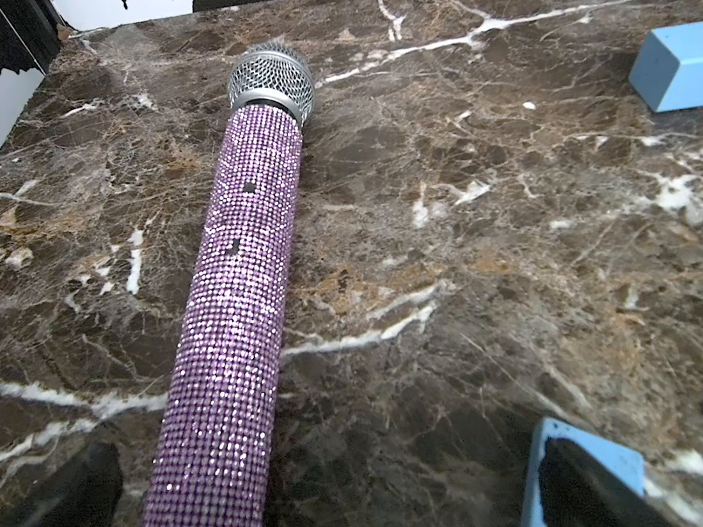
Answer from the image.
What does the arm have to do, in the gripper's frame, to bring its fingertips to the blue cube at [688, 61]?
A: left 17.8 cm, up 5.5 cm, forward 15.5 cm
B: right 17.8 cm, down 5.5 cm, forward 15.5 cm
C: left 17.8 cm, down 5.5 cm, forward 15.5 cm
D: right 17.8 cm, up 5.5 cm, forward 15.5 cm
D
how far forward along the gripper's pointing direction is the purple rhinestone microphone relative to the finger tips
0.7 cm.
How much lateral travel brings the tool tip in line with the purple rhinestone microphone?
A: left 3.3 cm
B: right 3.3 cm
A
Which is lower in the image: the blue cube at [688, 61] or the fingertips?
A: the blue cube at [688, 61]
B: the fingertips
B
